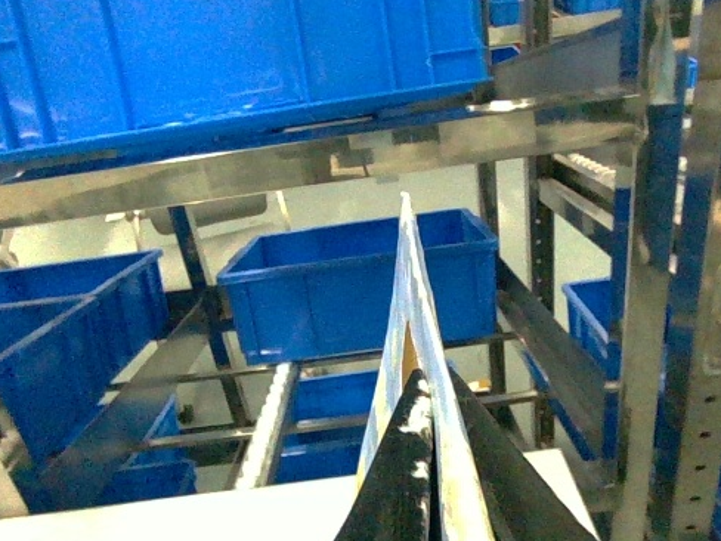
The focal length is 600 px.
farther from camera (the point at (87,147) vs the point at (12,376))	point at (12,376)
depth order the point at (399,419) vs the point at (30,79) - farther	point at (30,79)
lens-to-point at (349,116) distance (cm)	45.7
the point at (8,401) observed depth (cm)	73.2
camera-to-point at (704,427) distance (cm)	61.8
